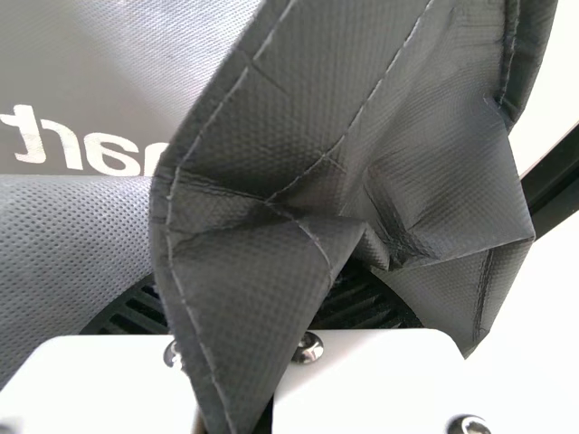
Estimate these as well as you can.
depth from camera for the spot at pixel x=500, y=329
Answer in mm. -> 346 mm
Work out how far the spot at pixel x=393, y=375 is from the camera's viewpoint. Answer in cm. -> 6.3 cm
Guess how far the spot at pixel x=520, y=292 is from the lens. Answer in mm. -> 308 mm
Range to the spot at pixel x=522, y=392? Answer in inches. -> 12.5 in
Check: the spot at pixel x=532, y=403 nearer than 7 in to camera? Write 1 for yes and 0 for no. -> 0
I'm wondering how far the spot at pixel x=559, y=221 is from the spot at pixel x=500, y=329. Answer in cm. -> 14.3 cm
